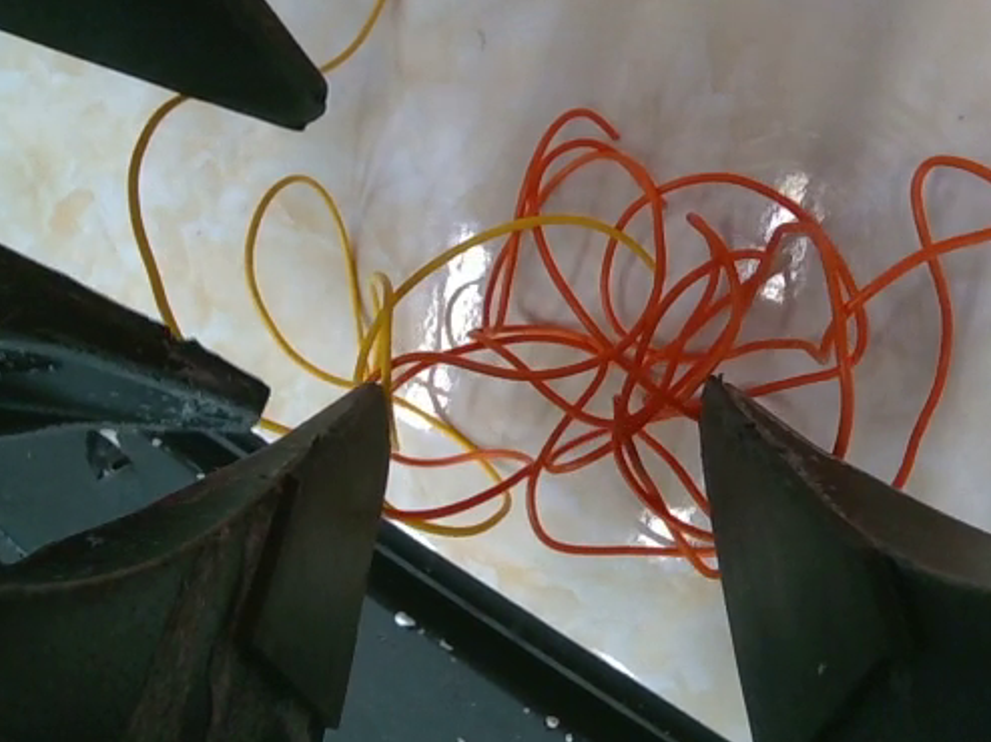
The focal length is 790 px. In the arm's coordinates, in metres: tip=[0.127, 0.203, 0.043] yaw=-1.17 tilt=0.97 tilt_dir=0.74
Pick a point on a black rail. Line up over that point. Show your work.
Black rail: pixel (448, 686)
Going straight down, the gripper lands at: (612, 382)
Gap right in the picture ~ -0.044 m
Gap up in the picture ~ -0.079 m
Picture right, in the arm's axes = (cos(yaw), sin(yaw)) = (cos(-1.17), sin(-1.17)) = (0.390, -0.921)
Picture up, in the arm's axes = (-sin(yaw), cos(yaw)) = (0.921, 0.390)
Move = gap right * picture right + gap up * picture up = -0.044 * (0.390, -0.921) + (-0.079) * (0.921, 0.390) = (-0.090, 0.010) m
Target = tip + move = (0.127, 0.203) + (-0.090, 0.010) = (0.037, 0.213) m
Distance to move = sqrt((-0.090)**2 + 0.010**2) = 0.091 m
Lined up to begin with (within 0.02 m)? 0.091 >= 0.02, so no
